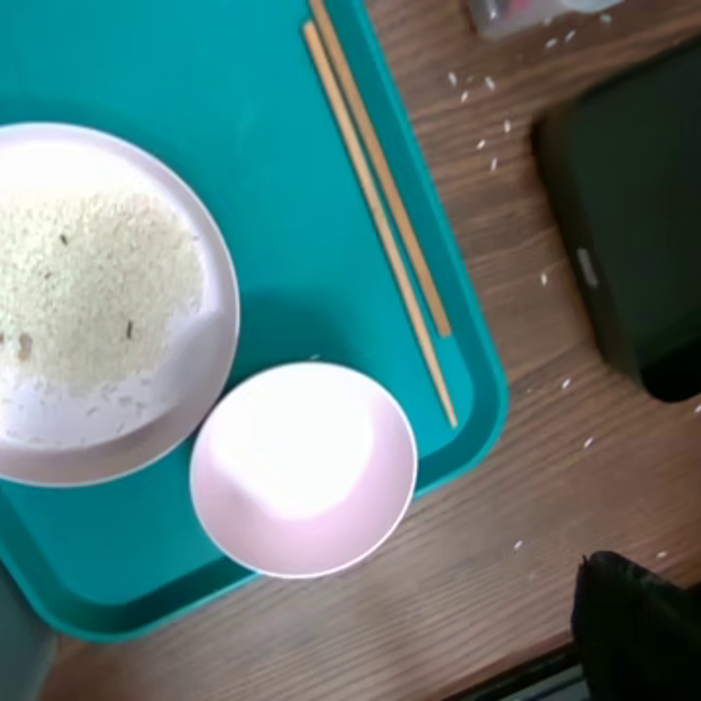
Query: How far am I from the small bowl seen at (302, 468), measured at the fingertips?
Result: approximately 10.7 inches
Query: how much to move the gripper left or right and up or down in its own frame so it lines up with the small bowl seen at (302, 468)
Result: 0.4 inches to the right and 5.9 inches down
